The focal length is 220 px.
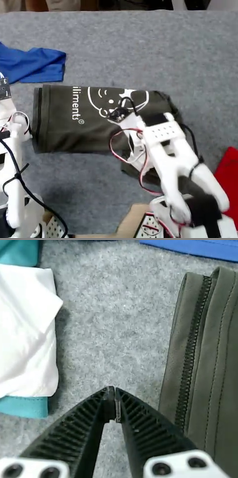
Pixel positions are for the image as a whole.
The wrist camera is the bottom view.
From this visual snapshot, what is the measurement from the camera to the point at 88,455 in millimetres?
92

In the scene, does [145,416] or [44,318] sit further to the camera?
[44,318]

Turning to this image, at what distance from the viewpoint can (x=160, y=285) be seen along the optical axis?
16.6 cm

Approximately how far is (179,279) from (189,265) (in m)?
0.01

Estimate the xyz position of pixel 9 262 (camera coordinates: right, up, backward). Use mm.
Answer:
(-73, 64, -152)

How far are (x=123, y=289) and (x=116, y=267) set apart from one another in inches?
0.74

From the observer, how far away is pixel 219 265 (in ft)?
0.55

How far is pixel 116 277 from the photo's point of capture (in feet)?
0.56

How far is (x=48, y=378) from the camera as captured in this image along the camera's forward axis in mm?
146

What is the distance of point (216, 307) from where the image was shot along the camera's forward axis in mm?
150

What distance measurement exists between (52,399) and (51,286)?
0.266 ft

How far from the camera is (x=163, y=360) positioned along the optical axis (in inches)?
6.29

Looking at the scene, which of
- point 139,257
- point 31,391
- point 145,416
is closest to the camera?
point 145,416

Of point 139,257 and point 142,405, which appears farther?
point 139,257

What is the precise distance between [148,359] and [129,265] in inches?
2.91

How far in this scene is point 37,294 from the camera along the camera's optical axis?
15.2 cm

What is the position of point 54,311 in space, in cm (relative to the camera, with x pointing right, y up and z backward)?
(-4.4, 3.2, -15.5)
